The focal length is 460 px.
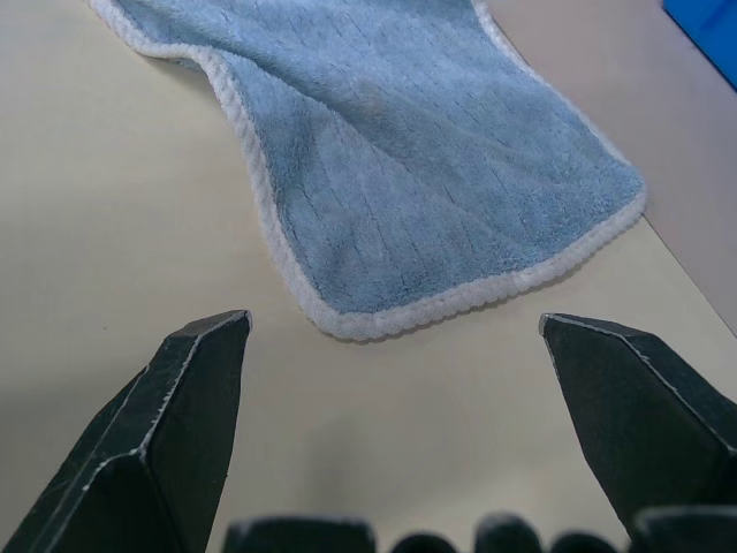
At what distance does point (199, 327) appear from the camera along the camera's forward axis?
8.3 cm

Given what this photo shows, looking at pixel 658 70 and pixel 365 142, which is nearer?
pixel 365 142

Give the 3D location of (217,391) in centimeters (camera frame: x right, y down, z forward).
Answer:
(-2.6, 2.0, 7.9)

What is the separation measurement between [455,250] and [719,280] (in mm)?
154

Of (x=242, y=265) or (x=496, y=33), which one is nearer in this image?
(x=242, y=265)

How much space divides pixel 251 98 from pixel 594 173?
177 mm

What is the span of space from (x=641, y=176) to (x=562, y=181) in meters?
0.066

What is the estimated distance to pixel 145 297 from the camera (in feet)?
0.514

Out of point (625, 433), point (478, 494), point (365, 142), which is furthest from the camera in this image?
point (365, 142)

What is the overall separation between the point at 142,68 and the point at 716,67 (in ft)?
1.265

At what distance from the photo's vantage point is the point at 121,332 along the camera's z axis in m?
0.150

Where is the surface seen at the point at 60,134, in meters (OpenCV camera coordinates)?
(-0.119, -0.056, 0.177)

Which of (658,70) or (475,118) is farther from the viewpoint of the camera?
(658,70)

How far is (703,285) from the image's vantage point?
0.233 m

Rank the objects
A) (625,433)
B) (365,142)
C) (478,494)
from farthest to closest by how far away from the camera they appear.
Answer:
(365,142), (478,494), (625,433)

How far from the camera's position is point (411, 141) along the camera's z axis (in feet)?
0.696

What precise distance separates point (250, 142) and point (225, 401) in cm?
12.8

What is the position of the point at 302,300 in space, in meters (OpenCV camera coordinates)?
(-0.023, 0.009, 0.169)

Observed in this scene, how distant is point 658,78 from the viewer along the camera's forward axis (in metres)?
0.316

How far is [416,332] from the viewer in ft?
0.577

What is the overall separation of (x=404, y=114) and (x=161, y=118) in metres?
0.107

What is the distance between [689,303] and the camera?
22.4cm

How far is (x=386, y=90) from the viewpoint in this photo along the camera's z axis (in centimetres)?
21.5
